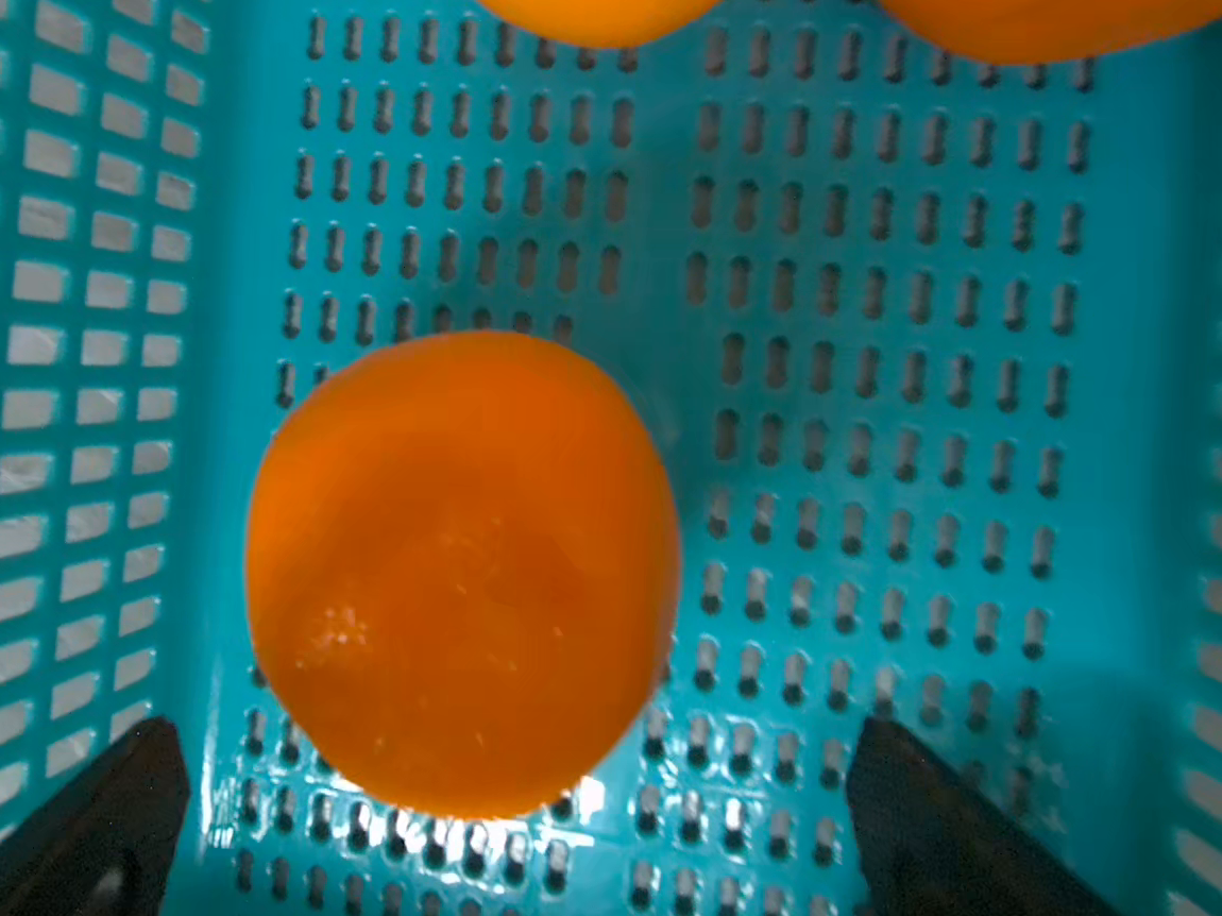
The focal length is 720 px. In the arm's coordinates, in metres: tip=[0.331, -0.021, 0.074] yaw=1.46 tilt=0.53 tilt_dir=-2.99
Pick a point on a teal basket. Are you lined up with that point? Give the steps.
Teal basket: pixel (16, 104)
Where the gripper would land: (516, 762)
Gap right in the image ≈ -0.088 m
Gap up in the image ≈ 0.091 m
Image right, in the arm's axes = (cos(yaw), sin(yaw)) = (cos(1.46), sin(1.46)) = (0.111, 0.994)
Image up, in the arm's axes = (-sin(yaw), cos(yaw)) = (-0.994, 0.111)
Move = gap right × image right + gap up × image up = -0.088 × (0.111, 0.994) + 0.091 × (-0.994, 0.111) = (-0.100, -0.077) m
Target = tip + move = (0.331, -0.021) + (-0.100, -0.077) = (0.231, -0.098) m
Length of the move = √((-0.100)² + (-0.077)²) = 0.126 m
Lined up (within 0.02 m)? 0.126 ≥ 0.02, so no
